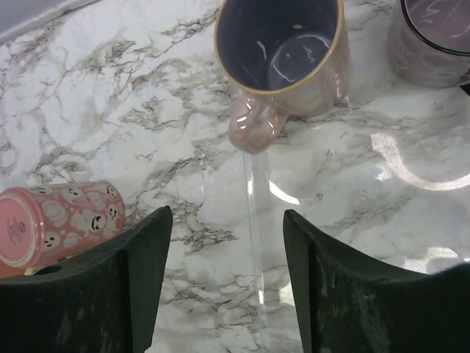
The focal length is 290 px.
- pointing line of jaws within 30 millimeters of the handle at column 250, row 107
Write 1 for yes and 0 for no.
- 1
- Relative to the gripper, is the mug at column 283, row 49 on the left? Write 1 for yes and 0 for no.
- 0
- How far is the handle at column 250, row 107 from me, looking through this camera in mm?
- 209 millimeters
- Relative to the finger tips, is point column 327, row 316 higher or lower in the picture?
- lower
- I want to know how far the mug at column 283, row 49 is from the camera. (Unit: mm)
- 289 millimeters
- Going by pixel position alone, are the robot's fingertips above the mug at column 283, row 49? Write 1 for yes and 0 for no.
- 0
